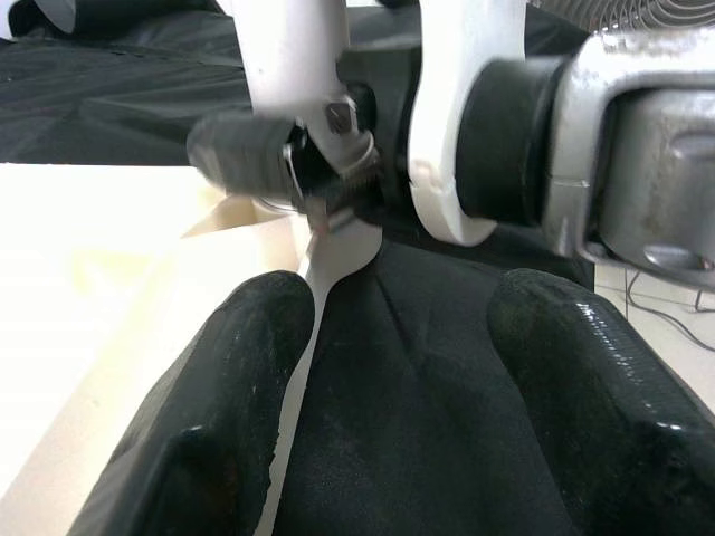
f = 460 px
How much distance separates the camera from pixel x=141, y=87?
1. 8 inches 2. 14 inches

2.

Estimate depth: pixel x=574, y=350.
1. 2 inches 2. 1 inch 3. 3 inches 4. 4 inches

3.

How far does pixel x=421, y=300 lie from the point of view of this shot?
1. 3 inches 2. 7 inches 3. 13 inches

2.

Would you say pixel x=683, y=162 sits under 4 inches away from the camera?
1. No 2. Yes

2.

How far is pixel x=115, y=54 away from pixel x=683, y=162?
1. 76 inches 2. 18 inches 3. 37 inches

2.

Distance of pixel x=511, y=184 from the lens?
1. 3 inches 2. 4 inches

2.

